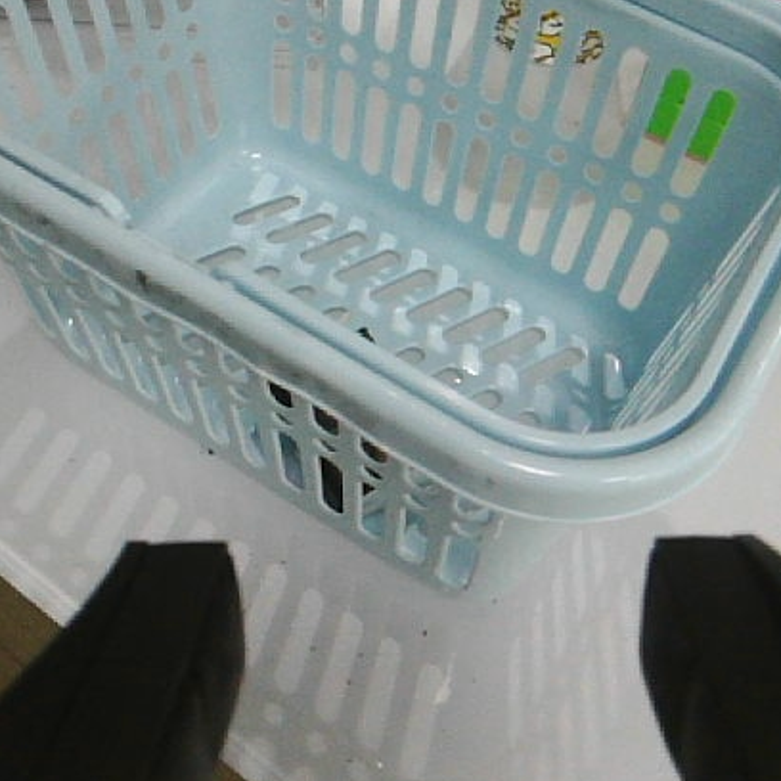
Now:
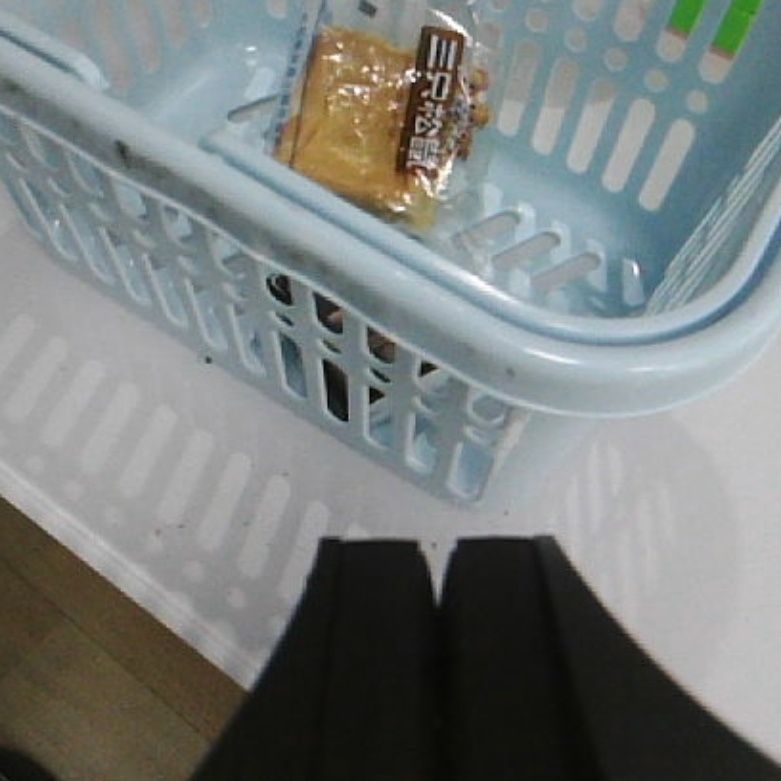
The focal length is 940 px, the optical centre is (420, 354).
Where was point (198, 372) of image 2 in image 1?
[200, 463]
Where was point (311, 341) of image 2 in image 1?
[308, 440]
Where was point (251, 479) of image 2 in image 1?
[250, 568]
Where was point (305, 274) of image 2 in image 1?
[305, 390]
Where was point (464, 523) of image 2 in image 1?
[453, 610]
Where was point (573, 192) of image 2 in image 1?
[558, 289]
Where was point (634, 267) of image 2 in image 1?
[615, 361]
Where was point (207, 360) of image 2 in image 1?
[210, 452]
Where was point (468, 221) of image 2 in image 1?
[458, 317]
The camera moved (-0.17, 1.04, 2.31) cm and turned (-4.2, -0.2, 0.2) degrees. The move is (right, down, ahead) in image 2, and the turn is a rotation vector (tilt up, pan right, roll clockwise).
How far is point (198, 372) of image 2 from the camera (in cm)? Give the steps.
In image 1: (200, 463)
Lens distortion: small
Corrected for the turn = (200, 463) rotated by (4.2, 0.2, -0.2) degrees = (205, 394)
Parallax in y = 394 - 372 = 22 px
Pixels from centre = 394 - 354 = 40 px
Depth = (focal length * move down - pixels from centre * move ahead) / parallax = (940 * 1.04 - 40 * 2.31) / 22 = (977.6 - 92.4) / 22 = 885.2 / 22 = 40.2 cm
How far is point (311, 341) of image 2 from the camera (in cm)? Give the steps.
In image 1: (308, 440)
Lens distortion: small
Corrected for the turn = (308, 440) rotated by (4.2, 0.2, -0.2) degrees = (312, 371)
Parallax in y = 371 - 341 = 30 px
Pixels from centre = 371 - 354 = 17 px
Depth = (focal length * move down - pixels from centre * move ahead) / parallax = (940 * 1.04 - 17 * 2.31) / 30 = (977.6 - 39.27) / 30 = 938.33 / 30 = 31.3 cm
